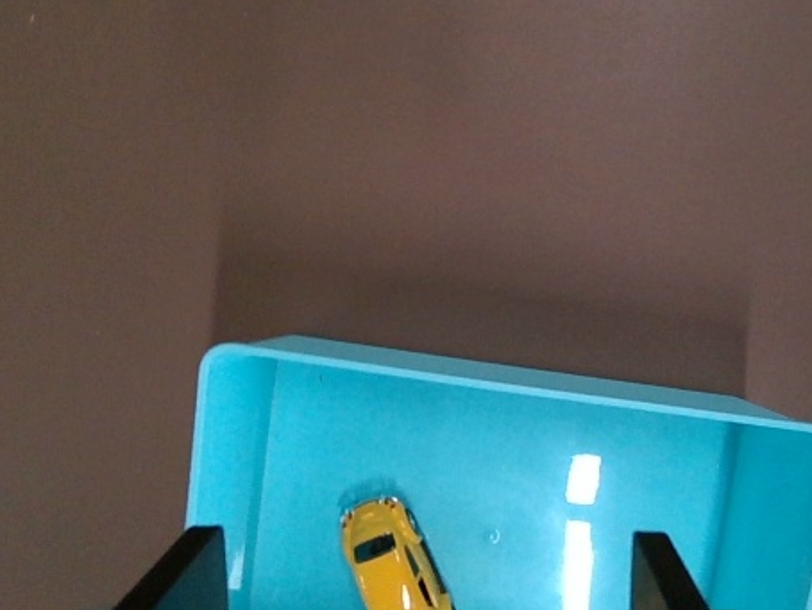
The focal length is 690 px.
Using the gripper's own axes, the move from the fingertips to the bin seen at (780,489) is 185 mm to the right, 78 mm down and 221 mm forward.
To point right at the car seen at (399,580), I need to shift 35 mm to the left and 140 mm down.
